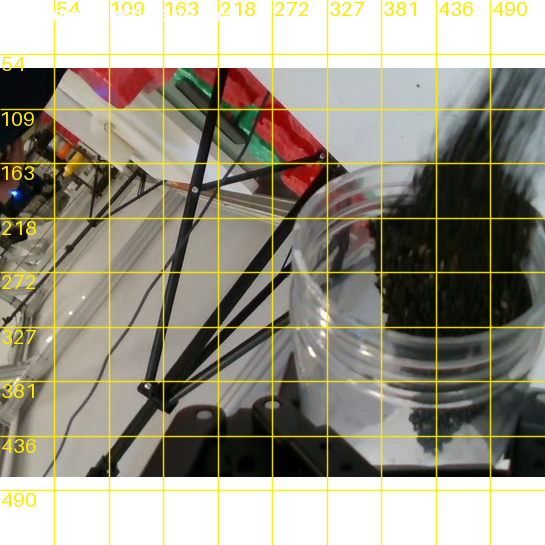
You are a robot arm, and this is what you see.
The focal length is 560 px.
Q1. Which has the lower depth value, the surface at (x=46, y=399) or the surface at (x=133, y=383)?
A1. the surface at (x=133, y=383)

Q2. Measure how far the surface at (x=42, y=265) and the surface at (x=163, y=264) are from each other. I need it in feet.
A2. 7.3 feet

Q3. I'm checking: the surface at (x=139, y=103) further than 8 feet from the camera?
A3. no

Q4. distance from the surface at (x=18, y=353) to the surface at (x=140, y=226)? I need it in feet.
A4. 3.7 feet

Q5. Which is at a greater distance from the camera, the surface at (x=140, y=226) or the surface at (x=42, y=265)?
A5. the surface at (x=42, y=265)

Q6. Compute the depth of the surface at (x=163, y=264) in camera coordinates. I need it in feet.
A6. 7.8 feet

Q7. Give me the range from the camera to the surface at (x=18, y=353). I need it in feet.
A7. 11.1 feet

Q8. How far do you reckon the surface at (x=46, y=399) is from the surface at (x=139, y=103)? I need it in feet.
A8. 5.7 feet

